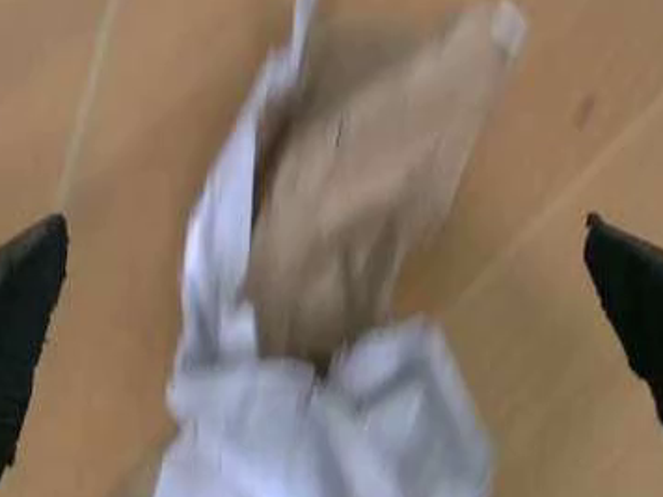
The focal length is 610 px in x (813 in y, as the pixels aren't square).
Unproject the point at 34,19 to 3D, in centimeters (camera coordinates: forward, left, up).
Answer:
(33.0, 17.3, 10.0)

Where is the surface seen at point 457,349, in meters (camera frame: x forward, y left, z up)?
(0.266, -0.053, -0.032)

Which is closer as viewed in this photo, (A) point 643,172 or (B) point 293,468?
(B) point 293,468

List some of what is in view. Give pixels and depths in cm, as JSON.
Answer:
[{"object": "wad", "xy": [321, 335], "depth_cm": 25.2}]

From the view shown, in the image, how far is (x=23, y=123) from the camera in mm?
309

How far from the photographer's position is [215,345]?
23.1 centimetres

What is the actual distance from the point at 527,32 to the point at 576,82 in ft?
0.101

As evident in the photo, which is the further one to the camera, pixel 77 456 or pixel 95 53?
pixel 95 53

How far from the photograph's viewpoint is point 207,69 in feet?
1.032

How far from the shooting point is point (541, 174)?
0.290 metres

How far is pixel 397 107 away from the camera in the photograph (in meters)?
0.263

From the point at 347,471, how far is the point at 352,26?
0.183 meters

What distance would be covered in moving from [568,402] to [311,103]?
155 millimetres

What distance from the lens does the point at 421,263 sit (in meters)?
0.278

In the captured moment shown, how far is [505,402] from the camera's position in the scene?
0.850 ft

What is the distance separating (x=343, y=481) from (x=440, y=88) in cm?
13.5

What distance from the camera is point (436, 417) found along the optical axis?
20.8cm

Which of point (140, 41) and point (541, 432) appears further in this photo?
point (140, 41)
